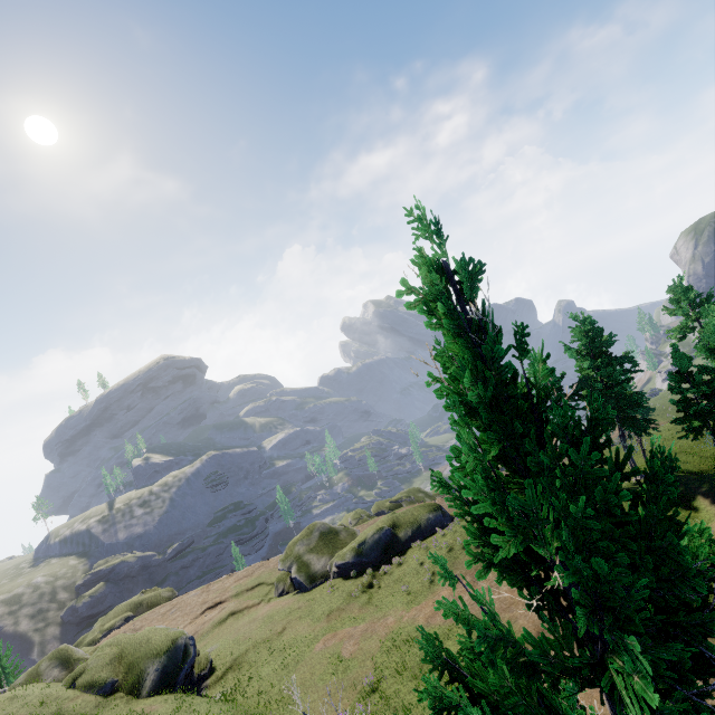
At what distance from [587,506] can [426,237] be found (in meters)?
2.44

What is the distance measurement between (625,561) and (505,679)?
1.98m

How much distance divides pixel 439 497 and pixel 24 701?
5228 centimetres

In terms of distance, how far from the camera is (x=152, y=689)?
2661 centimetres

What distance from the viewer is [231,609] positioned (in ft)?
135

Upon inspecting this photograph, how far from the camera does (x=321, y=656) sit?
2478 centimetres

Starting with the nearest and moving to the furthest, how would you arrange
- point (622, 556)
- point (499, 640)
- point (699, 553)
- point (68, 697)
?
point (622, 556) → point (499, 640) → point (699, 553) → point (68, 697)

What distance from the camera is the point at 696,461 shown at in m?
27.6

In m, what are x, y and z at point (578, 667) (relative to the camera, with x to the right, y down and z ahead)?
(1.79, 2.51, 2.90)

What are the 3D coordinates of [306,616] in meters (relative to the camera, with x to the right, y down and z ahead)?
(-4.48, 22.81, 31.53)

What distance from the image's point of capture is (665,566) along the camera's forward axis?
2.39 meters

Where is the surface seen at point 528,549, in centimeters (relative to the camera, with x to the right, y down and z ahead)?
(156, 174, 325)

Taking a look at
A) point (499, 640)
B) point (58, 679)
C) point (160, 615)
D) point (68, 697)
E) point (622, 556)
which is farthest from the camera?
point (160, 615)

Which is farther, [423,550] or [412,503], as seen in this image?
[412,503]

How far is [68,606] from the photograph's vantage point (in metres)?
73.2

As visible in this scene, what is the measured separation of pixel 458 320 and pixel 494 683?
3.23 meters

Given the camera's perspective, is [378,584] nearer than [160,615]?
Yes

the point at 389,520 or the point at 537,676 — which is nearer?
the point at 537,676

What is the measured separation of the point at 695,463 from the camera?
27484 mm

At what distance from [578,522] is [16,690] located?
165 ft

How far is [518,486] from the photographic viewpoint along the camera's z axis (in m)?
3.11

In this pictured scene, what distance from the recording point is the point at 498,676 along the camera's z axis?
3188mm

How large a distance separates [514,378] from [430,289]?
1.01m
